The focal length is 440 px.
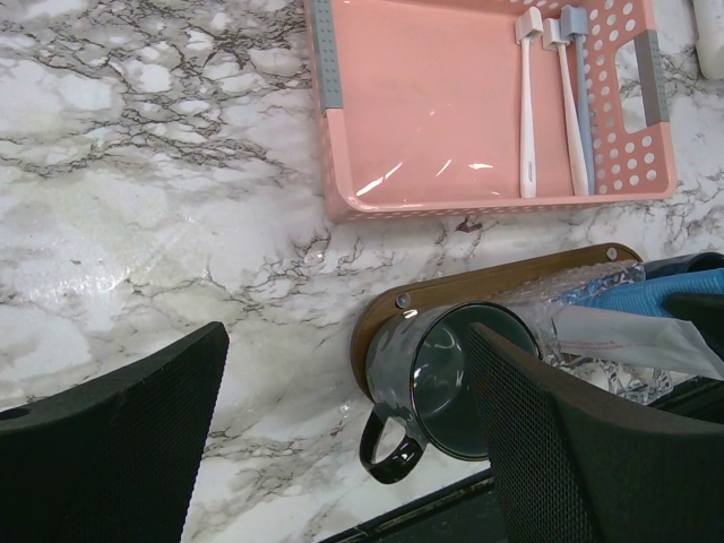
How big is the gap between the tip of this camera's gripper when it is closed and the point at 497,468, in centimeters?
6.2

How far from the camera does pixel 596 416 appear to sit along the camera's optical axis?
73 mm

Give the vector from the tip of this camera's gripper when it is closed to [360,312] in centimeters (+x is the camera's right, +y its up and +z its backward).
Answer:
(0.2, -0.9, -20.4)

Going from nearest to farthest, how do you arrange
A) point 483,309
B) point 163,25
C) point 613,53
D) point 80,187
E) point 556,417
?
1. point 556,417
2. point 483,309
3. point 80,187
4. point 163,25
5. point 613,53

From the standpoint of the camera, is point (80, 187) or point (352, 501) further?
point (352, 501)

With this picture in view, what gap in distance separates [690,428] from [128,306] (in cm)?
31.4

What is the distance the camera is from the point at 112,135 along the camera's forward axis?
30.3cm

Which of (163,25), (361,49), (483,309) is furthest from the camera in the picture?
(361,49)

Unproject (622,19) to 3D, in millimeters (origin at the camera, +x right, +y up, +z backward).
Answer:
(227, 227, -386)

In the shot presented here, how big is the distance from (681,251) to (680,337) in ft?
1.099

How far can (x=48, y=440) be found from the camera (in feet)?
0.216

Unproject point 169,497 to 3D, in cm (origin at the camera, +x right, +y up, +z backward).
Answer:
(-4.8, -5.3, -10.6)

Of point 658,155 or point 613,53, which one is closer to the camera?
point 658,155

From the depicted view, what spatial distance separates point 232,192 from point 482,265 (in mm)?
219

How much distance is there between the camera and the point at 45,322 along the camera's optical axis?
11.09 inches

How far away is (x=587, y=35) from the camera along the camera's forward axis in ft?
1.372

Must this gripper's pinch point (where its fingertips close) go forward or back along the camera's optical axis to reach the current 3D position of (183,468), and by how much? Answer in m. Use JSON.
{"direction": "back", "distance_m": 0.034}

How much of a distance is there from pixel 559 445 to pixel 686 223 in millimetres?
525

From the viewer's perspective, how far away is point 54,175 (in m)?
0.289

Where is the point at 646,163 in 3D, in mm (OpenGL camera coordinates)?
(242, 98, -379)

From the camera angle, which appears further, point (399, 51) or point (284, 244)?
point (399, 51)

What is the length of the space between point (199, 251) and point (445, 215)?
0.649ft

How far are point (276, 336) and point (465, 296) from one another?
0.495 feet

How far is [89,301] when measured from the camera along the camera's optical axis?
29.1 centimetres

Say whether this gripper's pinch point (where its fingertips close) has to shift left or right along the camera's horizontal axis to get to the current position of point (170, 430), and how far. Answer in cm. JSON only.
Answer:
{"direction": "left", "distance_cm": 4.1}

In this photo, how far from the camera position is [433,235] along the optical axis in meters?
0.380

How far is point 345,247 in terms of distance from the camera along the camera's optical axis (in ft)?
1.157
